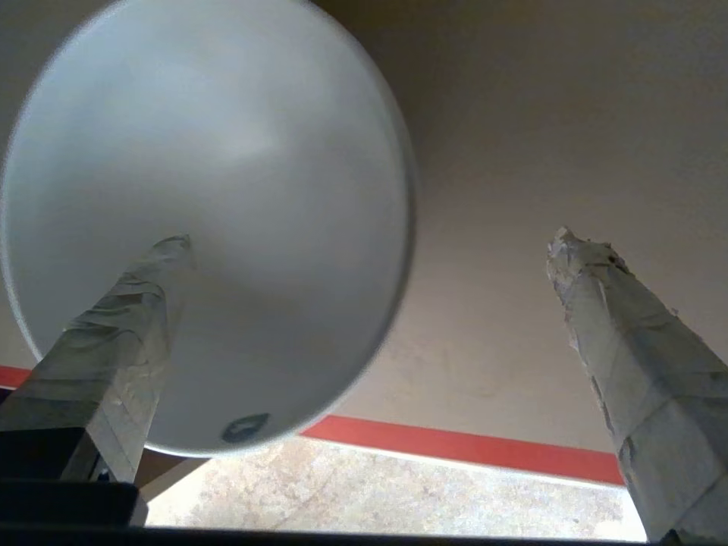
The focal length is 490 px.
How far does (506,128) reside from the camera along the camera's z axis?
0.16 m

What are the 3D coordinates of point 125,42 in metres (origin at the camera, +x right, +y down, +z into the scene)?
(-0.067, -0.065, 0.132)

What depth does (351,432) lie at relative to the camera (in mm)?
167

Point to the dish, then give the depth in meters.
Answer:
(206, 174), 0.160 meters

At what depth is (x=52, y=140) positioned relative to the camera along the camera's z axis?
0.445ft

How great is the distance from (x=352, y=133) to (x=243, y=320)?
66 millimetres

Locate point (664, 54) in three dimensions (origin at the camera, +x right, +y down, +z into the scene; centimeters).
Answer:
(8.8, -6.4, 14.7)

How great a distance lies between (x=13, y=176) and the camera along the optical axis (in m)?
0.13

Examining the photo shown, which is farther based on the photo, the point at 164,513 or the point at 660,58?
the point at 164,513

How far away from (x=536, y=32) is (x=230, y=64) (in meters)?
0.10

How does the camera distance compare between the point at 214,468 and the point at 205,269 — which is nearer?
the point at 205,269

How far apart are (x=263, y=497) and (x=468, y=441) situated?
670 millimetres

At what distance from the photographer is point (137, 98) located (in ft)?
0.47

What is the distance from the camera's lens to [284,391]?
0.409 ft

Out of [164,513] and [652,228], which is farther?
[164,513]

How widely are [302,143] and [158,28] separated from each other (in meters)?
0.05

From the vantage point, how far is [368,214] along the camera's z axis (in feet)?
0.48

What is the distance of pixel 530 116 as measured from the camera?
6.12 inches
